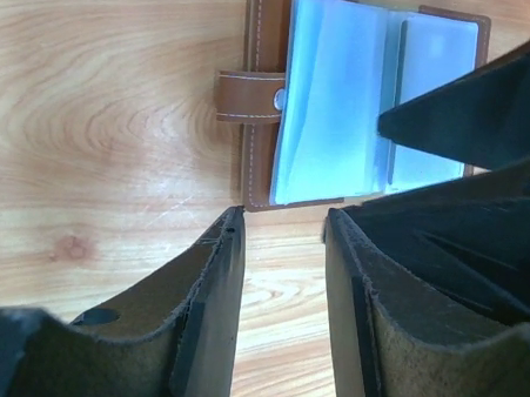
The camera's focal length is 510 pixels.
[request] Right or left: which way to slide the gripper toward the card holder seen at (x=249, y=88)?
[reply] left
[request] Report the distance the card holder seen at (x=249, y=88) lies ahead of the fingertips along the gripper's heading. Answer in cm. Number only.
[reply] 8.1
